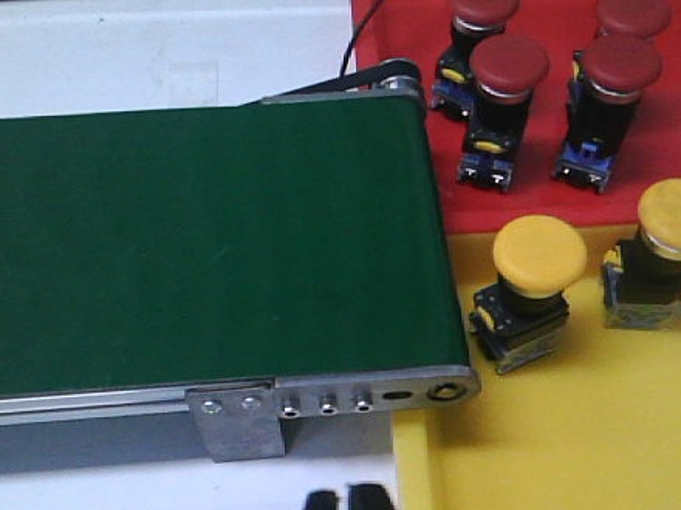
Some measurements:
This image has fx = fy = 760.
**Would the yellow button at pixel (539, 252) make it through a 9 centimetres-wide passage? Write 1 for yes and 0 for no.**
1

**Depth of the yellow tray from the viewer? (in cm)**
33.3

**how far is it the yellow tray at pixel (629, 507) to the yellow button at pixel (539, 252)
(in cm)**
12.0

